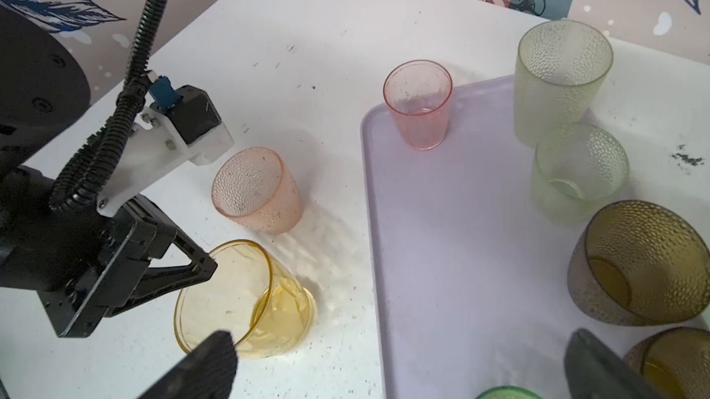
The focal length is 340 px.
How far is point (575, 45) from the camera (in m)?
0.328
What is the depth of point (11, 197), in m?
0.170
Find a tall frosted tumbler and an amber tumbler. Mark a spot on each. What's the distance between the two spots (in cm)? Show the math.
Tall frosted tumbler: pixel (563, 60), depth ~ 34.3 cm
Amber tumbler: pixel (640, 266), depth ~ 28.4 cm
Gap in the image plane ~ 18.1 cm
Depth gap = 34.3 - 28.4 = 5.9 cm
Total distance = sqrt(gap in the image plane**2 + depth gap**2) = sqrt(18.1**2 + 5.9**2) = 19.0 cm
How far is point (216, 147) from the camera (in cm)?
25.2
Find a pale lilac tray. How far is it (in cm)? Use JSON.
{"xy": [480, 317], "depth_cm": 31.0}
